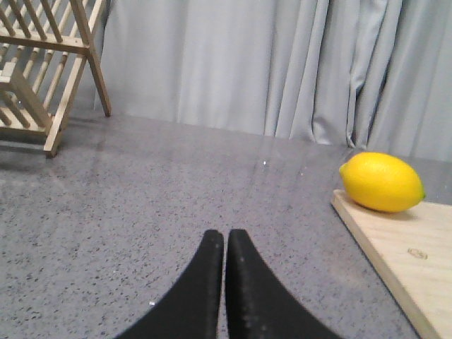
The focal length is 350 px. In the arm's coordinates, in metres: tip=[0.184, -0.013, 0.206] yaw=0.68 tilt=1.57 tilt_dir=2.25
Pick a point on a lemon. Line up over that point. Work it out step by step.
Lemon: pixel (380, 181)
Where the gripper would land: below the picture
Error right in the picture: about 0.180 m
Error up in the picture: about 0.244 m
Picture right, in the arm's axes = (cos(yaw), sin(yaw)) = (cos(0.68), sin(0.68)) = (0.778, 0.629)
Picture up, in the arm's axes = (-sin(yaw), cos(yaw)) = (-0.629, 0.778)
Move = error right * picture right + error up * picture up = 0.180 * (0.778, 0.629) + 0.244 * (-0.629, 0.778) = (-0.013, 0.303) m
Goal = tip + move = (0.184, -0.013) + (-0.013, 0.303) = (0.171, 0.290) m
Length of the move = sqrt((-0.013)^2 + 0.303^2) = 0.303 m
Lined up before moving (within 0.02 m)? 0.303 >= 0.02, so no
